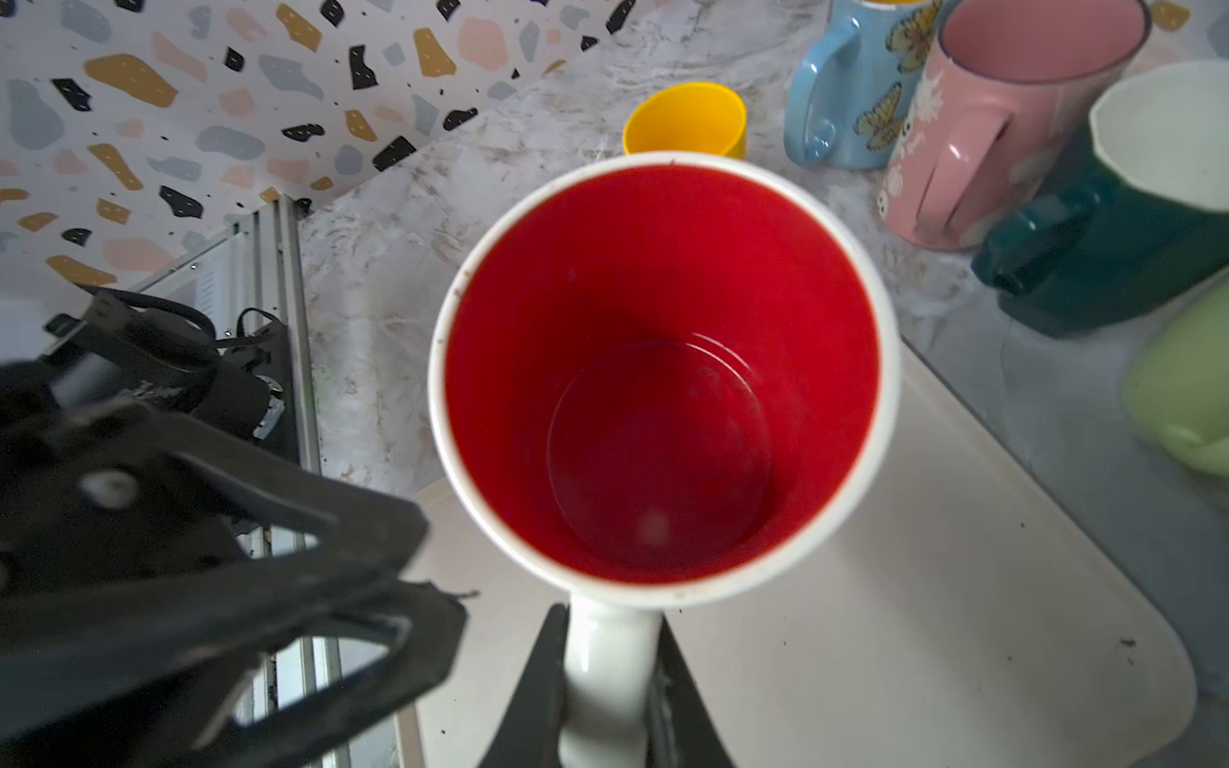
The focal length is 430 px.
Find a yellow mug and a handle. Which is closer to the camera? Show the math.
Yellow mug: pixel (693, 118), depth ≈ 31.1 cm
Handle: pixel (612, 635), depth ≈ 6.8 cm
Compare the depths: 6.8 < 31.1
Answer: handle
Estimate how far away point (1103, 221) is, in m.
0.198
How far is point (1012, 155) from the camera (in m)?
0.235
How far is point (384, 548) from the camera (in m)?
0.079
